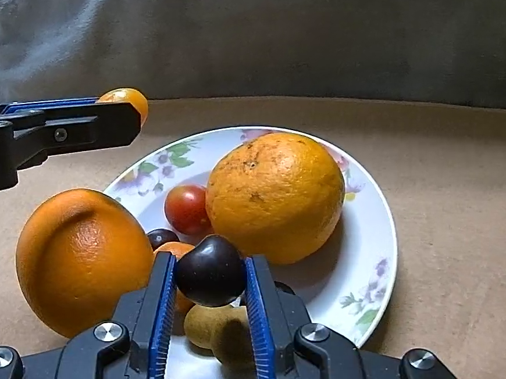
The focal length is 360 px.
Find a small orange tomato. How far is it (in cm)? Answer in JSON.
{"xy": [126, 97], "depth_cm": 15.6}
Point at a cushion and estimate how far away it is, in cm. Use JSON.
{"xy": [495, 272], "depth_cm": 14.8}
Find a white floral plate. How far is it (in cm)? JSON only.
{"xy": [373, 272], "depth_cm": 15.2}
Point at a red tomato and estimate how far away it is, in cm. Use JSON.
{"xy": [187, 207], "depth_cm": 21.2}
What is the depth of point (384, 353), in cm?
14.2
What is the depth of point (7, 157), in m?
0.091
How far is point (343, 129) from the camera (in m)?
0.251
